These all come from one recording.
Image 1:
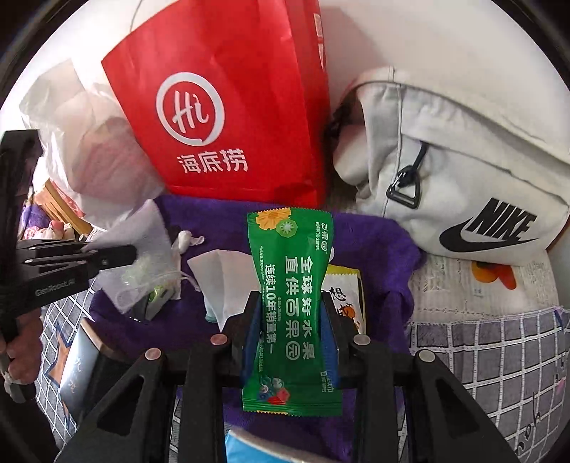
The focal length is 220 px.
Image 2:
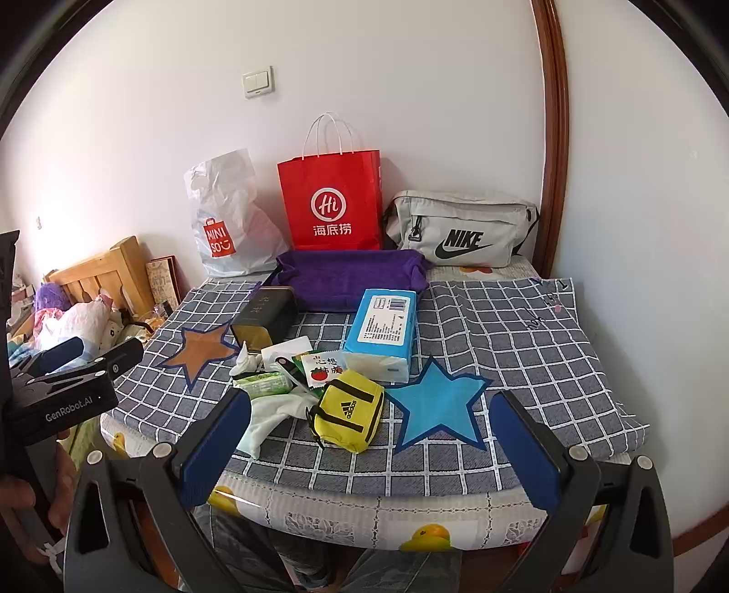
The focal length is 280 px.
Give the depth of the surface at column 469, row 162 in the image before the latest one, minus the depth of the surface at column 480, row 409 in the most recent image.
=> -21.0 cm
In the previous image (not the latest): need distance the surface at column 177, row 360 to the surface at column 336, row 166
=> 21.5 cm
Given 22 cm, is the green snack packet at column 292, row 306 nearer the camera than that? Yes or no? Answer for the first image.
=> yes
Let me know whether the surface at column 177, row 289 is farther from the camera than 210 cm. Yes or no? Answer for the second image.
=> no
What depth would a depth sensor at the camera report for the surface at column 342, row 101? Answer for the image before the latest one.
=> 20.0 cm
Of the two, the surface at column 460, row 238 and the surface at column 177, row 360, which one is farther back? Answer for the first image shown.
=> the surface at column 460, row 238
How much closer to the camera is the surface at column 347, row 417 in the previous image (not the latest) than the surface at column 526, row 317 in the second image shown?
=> 36.5 cm
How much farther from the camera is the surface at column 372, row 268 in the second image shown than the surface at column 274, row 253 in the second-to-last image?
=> 54.3 cm
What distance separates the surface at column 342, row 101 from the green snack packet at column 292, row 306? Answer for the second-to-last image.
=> 21.6 cm
